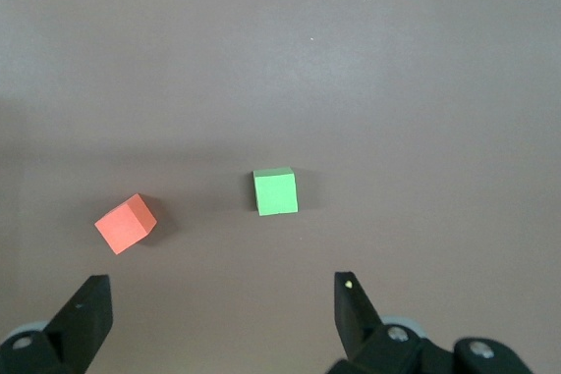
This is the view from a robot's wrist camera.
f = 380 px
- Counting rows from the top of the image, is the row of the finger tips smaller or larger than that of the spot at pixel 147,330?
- smaller
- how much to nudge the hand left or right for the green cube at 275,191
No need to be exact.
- right: 2 in
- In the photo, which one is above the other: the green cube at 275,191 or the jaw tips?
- the green cube at 275,191
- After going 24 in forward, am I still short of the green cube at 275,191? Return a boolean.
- false
